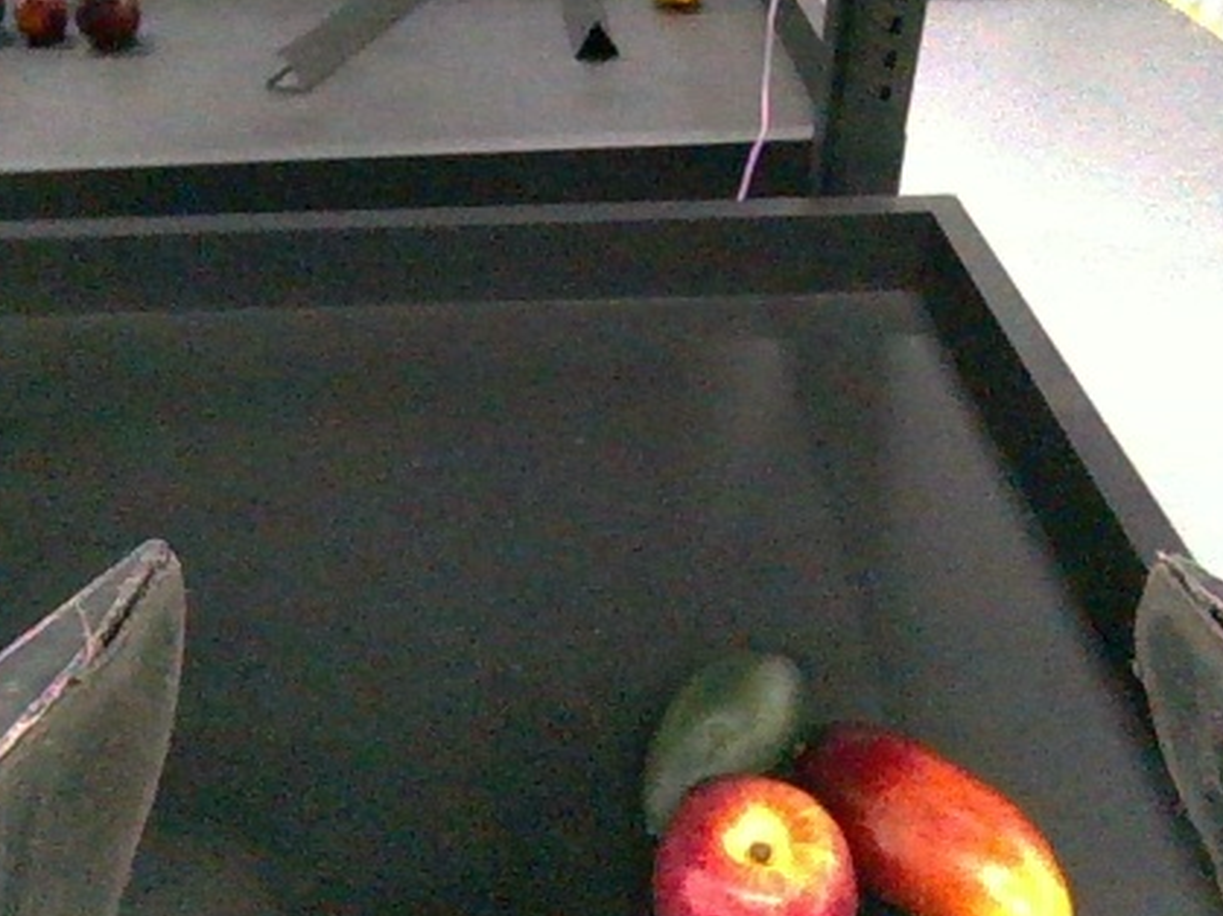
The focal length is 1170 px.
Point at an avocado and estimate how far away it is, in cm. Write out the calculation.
Pixel: (725, 733)
Edge pixels: (643, 772), (804, 678)
Size in the image = √((804 − 643)² + (772 − 678)²) = 186 px
True size ≈ 8.7 cm
Depth = focal length × true size / size in the image = 1170 × 8.7 / 186 = 54.7 cm
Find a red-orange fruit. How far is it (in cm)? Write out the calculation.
Pixel: (944, 847)
Edge pixels: (901, 909), (982, 781)
Size in the image = √((982 − 901)² + (909 − 781)²) = 151 px
True size ≈ 6.1 cm
Depth = focal length × true size / size in the image = 1170 × 6.1 / 151 = 47.3 cm
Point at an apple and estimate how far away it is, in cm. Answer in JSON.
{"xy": [754, 891], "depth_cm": 43.1}
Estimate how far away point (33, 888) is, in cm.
7.7
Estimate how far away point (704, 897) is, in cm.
43.4
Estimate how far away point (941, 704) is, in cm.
57.7
